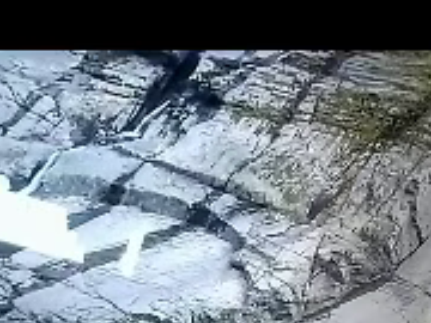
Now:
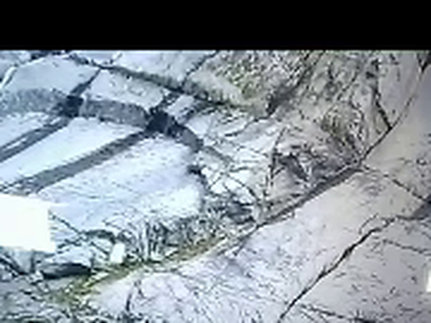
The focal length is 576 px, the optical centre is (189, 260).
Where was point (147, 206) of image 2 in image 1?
[191, 296]
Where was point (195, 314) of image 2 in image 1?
out of view
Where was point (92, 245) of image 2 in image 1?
out of view
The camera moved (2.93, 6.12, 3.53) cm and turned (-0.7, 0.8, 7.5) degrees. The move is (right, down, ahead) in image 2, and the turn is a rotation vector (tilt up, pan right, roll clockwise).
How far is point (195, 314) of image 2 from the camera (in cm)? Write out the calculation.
Match in image 1: out of view, so can't triangulate
Estimated depth ≈ 42.0 cm
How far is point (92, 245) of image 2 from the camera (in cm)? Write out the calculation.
Match in image 1: out of view, so can't triangulate
Estimated depth ≈ 39.7 cm
